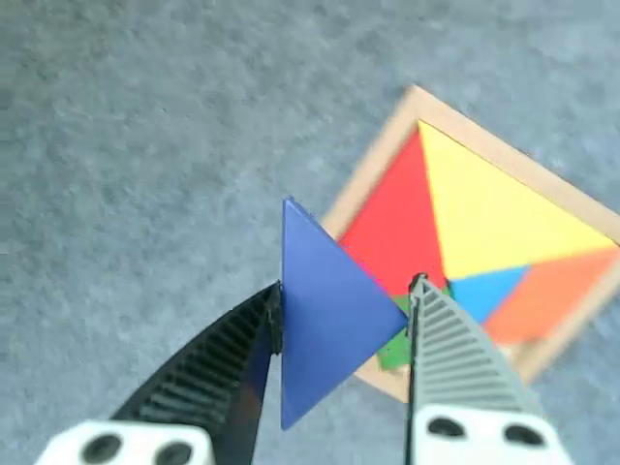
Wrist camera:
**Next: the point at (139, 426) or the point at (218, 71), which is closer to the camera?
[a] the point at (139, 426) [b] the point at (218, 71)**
a

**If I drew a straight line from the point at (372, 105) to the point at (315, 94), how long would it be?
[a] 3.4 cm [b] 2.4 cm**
b

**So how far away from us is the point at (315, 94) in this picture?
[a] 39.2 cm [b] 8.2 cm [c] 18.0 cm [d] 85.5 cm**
c

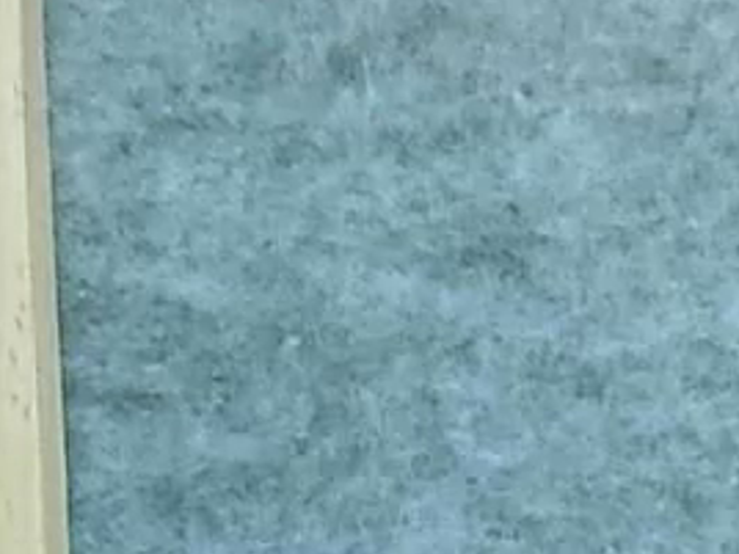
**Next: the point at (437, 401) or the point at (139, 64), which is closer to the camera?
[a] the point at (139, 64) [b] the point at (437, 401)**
b

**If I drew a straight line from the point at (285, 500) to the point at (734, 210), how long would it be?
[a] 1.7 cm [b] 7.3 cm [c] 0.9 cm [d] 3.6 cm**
b

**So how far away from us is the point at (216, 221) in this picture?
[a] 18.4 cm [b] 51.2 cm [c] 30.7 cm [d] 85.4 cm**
a

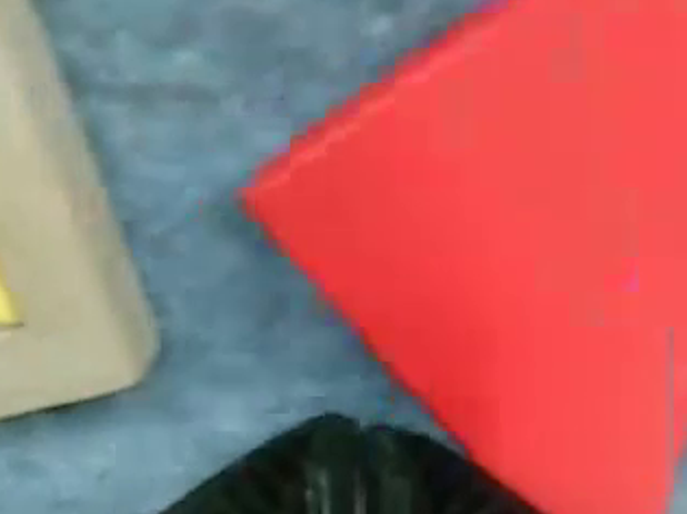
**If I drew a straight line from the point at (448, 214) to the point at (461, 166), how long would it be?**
0.5 cm

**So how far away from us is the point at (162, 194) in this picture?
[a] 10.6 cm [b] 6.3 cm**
a

